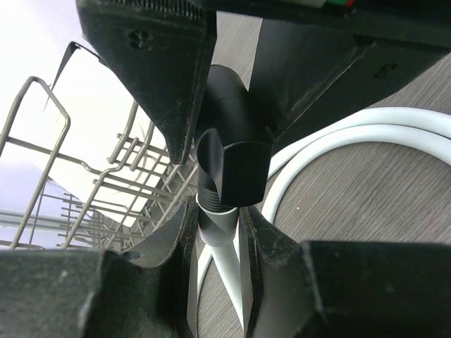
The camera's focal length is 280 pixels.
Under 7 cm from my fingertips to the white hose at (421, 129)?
Nope
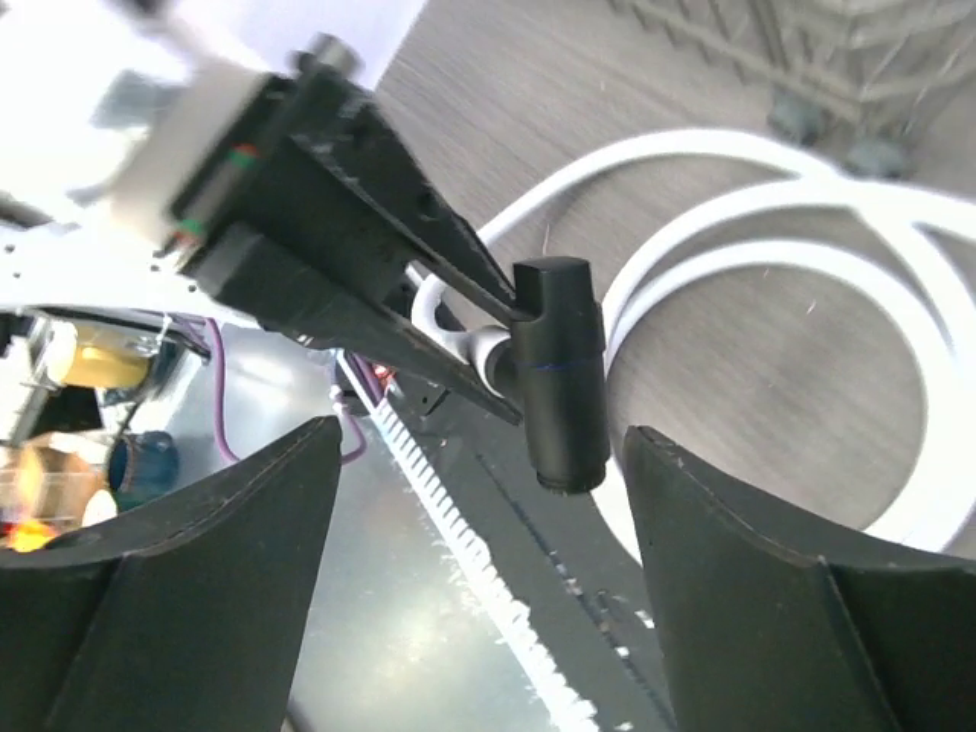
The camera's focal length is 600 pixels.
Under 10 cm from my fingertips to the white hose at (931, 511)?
Nope
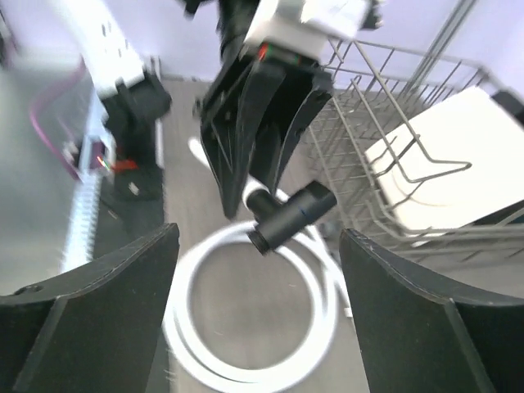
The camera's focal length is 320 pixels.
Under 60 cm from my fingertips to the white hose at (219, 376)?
Yep
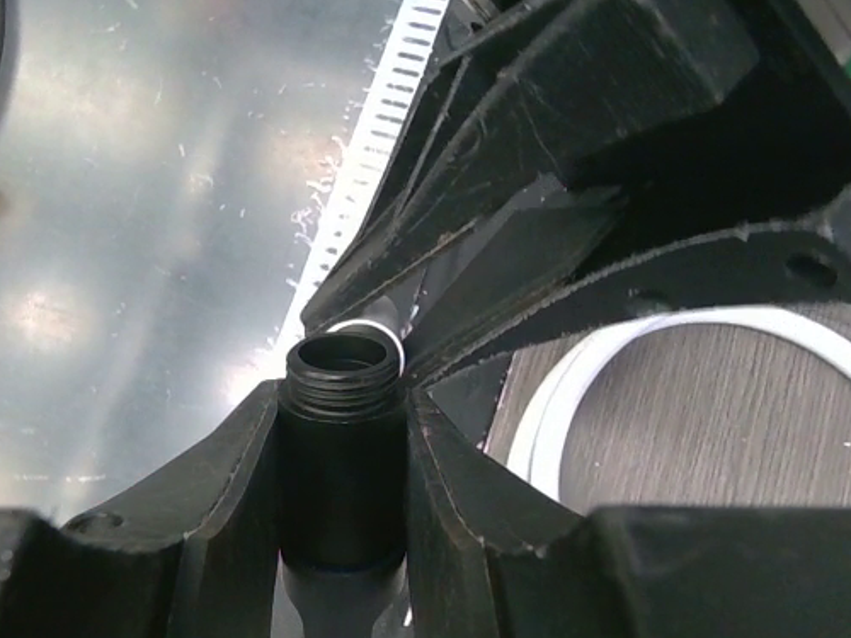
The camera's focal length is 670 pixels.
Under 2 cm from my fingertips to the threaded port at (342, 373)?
Nope
